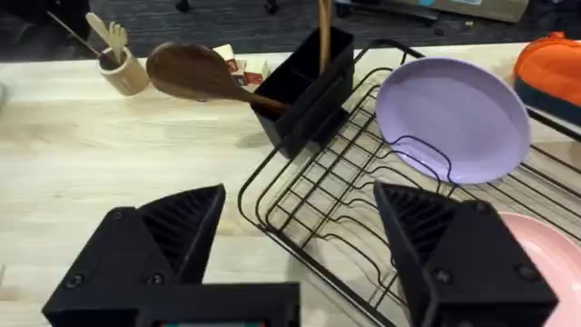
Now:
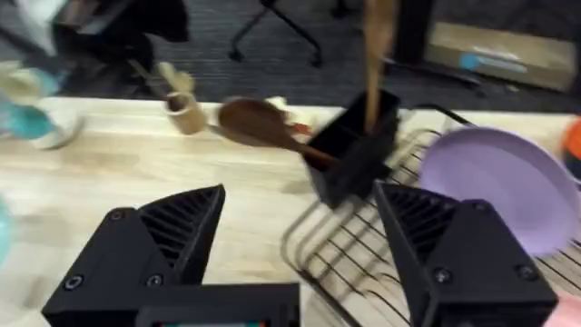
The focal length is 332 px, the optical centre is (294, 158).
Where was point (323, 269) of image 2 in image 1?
[284, 219]
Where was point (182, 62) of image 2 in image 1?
[125, 17]
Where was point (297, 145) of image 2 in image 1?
[246, 95]
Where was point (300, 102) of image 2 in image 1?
[253, 51]
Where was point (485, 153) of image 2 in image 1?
[438, 87]
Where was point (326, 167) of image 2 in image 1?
[279, 116]
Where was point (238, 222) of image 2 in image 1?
[195, 182]
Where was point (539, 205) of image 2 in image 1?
[491, 134]
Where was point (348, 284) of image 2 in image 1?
[309, 230]
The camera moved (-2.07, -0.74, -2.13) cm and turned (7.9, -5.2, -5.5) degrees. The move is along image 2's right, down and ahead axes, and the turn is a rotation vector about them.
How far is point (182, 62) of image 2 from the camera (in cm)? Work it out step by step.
Same point in image 1: (125, 17)
Lens distortion: small
Without the rotation = (125, 17) rotated by (-7.9, 5.2, 5.5) degrees = (179, 60)
Shift in x = 179 - 182 = -3 px, too small to triangulate
Depth by eye: about 223.9 cm
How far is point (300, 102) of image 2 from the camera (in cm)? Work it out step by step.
Same point in image 1: (253, 51)
Lens distortion: small
Without the rotation = (253, 51) rotated by (-7.9, 5.2, 5.5) degrees = (292, 98)
Shift in x = 292 - 300 = -8 px, too small to triangulate
Depth by eye: about 189.9 cm
